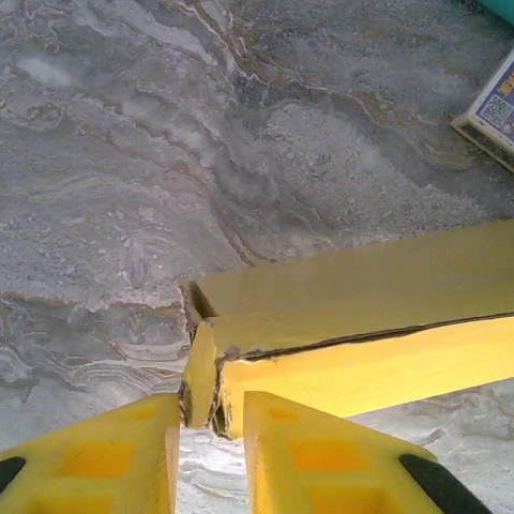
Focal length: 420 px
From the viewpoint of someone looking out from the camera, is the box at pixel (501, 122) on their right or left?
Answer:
right
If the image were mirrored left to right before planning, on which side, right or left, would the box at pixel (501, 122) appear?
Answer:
left
